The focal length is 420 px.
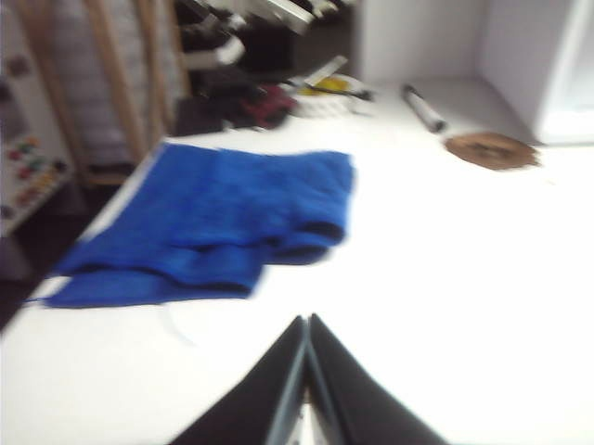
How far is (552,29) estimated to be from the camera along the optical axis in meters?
0.436

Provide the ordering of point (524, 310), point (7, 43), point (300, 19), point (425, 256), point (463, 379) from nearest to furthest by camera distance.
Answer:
point (463, 379), point (524, 310), point (425, 256), point (7, 43), point (300, 19)

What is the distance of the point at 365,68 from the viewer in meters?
0.700

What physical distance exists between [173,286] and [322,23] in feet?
15.805

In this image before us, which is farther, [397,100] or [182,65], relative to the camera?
[182,65]

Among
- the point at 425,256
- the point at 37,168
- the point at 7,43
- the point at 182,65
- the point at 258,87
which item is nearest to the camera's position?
the point at 425,256

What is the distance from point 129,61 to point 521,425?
69.09 inches

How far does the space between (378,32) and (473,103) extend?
0.641ft

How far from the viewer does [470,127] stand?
0.524 meters

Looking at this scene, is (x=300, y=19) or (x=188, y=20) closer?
(x=188, y=20)

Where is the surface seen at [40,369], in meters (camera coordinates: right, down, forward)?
(-0.178, 0.098, 0.283)

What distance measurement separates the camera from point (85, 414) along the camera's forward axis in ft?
0.839

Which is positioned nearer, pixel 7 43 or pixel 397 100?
pixel 397 100

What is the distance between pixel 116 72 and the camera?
154.3 cm

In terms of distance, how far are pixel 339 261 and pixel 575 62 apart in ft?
1.129

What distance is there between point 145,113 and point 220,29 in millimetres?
1093

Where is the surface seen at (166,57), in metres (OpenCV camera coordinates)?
(-0.631, -0.758, 1.928)

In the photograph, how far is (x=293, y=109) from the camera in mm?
594

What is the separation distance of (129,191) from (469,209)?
32.9cm

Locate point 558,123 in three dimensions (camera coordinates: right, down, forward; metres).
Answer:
(0.278, -0.110, 0.465)

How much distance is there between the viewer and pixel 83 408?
25.9cm

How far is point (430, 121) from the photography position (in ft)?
1.727

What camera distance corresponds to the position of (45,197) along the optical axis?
1424 millimetres
